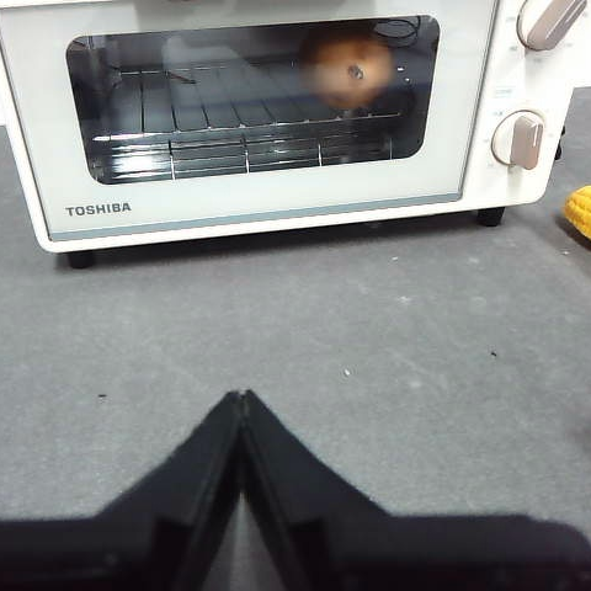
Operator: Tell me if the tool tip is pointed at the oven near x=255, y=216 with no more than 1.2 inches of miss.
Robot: yes
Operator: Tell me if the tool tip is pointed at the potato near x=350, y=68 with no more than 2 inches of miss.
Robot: no
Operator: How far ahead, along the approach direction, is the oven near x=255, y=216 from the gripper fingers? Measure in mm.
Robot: around 277 millimeters
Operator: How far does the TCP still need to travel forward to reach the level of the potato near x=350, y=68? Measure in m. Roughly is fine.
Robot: around 0.27 meters
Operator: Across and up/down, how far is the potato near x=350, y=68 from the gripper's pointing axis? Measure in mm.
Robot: right by 67 millimeters, up by 82 millimeters
